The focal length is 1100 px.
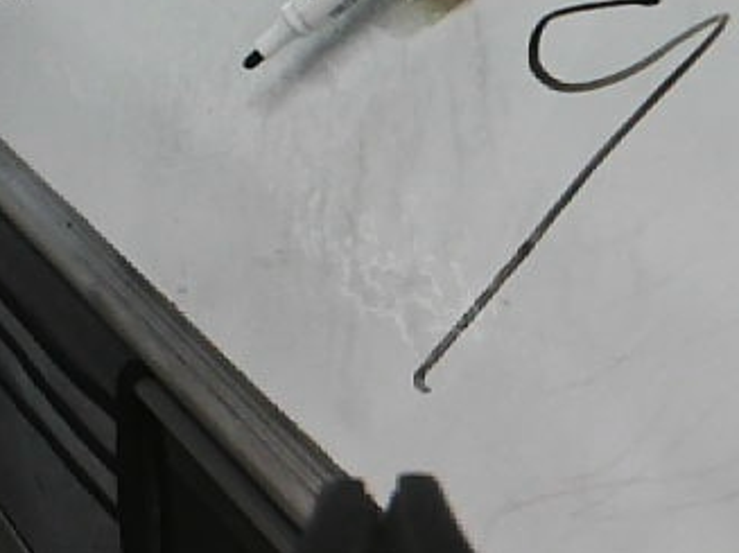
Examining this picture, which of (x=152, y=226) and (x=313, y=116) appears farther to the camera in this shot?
(x=152, y=226)

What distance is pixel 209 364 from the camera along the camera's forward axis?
1.180 feet

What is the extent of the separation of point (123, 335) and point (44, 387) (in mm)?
248

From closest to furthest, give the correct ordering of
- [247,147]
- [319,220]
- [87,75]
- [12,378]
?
[319,220] < [247,147] < [87,75] < [12,378]

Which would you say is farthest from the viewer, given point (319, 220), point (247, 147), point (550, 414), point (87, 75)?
point (87, 75)

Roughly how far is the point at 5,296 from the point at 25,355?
0.118ft

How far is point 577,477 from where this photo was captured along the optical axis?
28.7cm

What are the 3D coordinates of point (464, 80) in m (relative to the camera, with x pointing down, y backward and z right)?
(-0.060, -0.337, 0.029)

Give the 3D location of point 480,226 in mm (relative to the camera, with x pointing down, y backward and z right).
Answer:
(-15, -321, 32)

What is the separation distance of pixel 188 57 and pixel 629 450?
220mm

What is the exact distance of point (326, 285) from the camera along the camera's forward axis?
1.133ft

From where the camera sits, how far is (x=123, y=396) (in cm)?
53.6

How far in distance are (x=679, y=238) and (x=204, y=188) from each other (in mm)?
169

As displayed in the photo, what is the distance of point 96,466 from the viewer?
58.4 cm

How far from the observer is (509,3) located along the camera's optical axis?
335 mm

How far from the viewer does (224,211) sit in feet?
1.233

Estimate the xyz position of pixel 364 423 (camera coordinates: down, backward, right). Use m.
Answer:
(0.043, -0.326, -0.001)

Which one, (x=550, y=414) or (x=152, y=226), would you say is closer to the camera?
(x=550, y=414)

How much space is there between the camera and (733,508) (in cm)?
26.5

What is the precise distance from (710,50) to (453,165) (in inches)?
3.17

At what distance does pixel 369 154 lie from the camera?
350 millimetres

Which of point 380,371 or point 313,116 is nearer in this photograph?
point 380,371

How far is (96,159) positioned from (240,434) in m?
0.135
